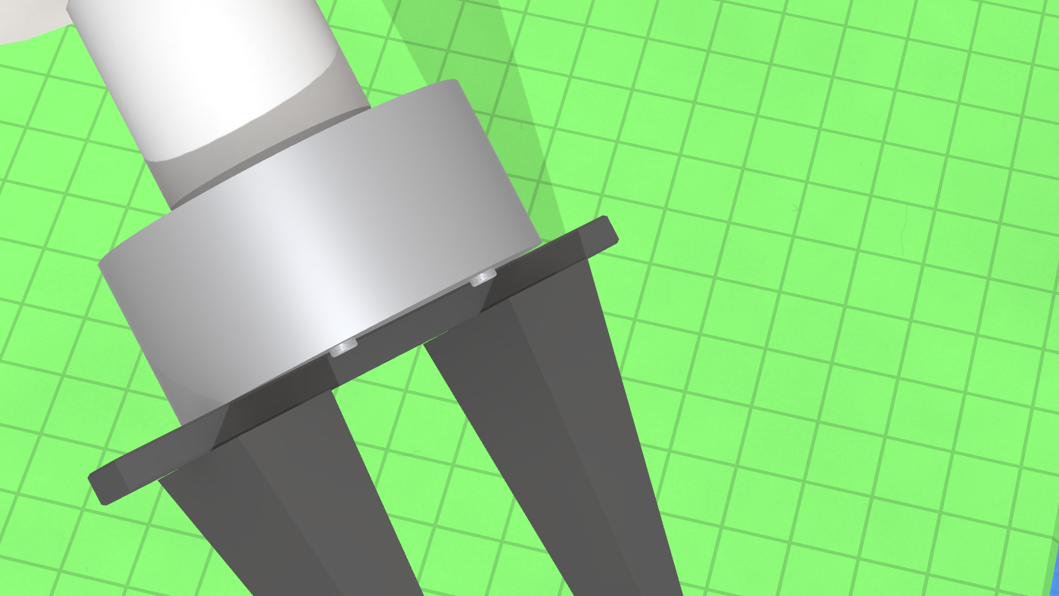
### nearer the camera? the spot at column 206, row 519 or the spot at column 777, row 515
the spot at column 206, row 519

### depth of the spot at column 452, row 432
I need it in centimetres.
~70.3 cm

### What depth does the camera see the spot at column 321, row 150 at (centimetres)?
~46.6 cm

### Estimate the distance that separates the spot at column 777, row 515 and the spot at column 488, row 383. I need it in centimetres.
~19.2 cm

### Report the depth value at the spot at column 344, row 509. I need it in centimetres.
~47.1 cm

